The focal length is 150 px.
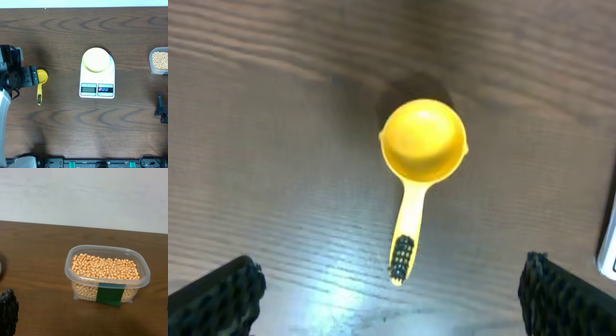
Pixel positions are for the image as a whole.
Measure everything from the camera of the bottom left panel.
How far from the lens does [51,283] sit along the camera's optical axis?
0.338 m

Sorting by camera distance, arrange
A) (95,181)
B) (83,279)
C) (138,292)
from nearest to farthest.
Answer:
(83,279)
(138,292)
(95,181)

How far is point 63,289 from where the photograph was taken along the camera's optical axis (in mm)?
326

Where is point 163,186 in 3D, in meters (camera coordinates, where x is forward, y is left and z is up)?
(0.525, -0.283, 0.234)

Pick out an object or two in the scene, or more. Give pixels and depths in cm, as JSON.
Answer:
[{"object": "tub", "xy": [106, 296], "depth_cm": 27.8}]

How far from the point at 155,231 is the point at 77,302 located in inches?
19.05

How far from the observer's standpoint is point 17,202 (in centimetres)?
56.2

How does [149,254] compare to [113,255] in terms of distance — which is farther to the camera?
[149,254]

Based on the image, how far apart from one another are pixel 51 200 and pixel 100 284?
0.417 meters

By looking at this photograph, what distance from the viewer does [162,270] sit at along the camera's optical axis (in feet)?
1.362

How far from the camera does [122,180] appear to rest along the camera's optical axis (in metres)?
0.518

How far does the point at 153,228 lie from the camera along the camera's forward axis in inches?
24.14

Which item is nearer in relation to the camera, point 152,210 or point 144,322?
point 144,322

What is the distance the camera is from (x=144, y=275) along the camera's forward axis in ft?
0.906

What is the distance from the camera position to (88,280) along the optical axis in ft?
0.820

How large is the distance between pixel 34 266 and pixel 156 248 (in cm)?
40.4

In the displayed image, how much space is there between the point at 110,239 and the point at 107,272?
0.861 ft

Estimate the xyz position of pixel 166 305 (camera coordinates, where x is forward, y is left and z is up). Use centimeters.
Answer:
(30.9, -17.4, -11.1)
